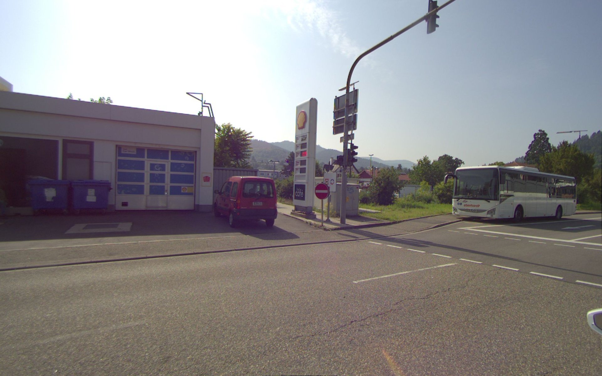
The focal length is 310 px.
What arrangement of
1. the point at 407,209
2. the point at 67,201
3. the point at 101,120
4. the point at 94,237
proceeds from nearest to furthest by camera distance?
the point at 94,237 < the point at 67,201 < the point at 101,120 < the point at 407,209

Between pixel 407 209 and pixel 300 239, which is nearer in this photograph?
pixel 300 239

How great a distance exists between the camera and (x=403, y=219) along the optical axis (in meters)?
14.7

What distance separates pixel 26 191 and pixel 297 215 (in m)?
10.7

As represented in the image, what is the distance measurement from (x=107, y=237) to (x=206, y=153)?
684 centimetres

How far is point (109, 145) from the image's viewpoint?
43.0ft

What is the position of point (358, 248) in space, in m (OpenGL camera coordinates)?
(1.46, -1.45, -8.09)

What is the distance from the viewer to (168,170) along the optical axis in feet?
47.6

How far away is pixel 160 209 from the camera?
14341mm

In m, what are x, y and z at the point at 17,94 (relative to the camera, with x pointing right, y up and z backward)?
(-10.61, 3.43, -11.46)

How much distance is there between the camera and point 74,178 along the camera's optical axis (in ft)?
41.5

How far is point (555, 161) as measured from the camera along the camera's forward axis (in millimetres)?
38106

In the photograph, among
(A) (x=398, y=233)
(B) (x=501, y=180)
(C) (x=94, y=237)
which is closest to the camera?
(C) (x=94, y=237)

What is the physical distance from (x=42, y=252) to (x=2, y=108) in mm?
8282

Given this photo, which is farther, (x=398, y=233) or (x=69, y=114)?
(x=69, y=114)

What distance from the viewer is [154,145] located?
1388 centimetres

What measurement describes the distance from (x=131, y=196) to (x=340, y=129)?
31.9ft

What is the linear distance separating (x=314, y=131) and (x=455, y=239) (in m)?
7.11

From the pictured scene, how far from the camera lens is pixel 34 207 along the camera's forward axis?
11230mm

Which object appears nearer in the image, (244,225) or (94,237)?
(94,237)

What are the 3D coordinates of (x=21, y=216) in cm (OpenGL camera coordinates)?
(-1023, -90, -1119)

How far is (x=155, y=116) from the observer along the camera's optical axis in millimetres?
13572

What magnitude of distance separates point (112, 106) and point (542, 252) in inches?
620
